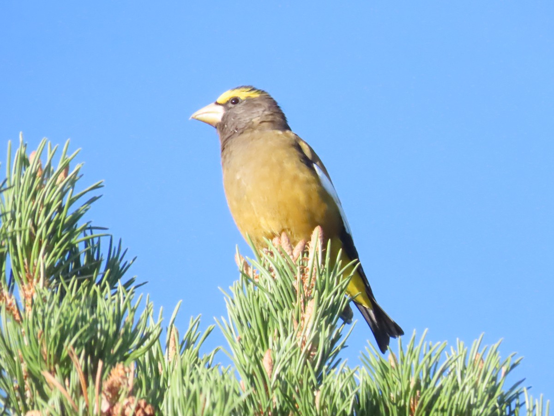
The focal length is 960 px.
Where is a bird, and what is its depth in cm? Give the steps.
Location: (283, 187)
Edges: (219, 96), (390, 336)
Size in pixels = sqrt((390 - 219)**2 + (336 - 96)**2) = 295 px
Actual size ~ 15.8 cm
Distance from the camera = focal length * actual size / size in pixels = 960 * 15.8 / 295 = 51.4 cm
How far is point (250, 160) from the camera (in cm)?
51.3
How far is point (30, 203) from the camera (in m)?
0.298
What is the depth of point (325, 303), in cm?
30.5
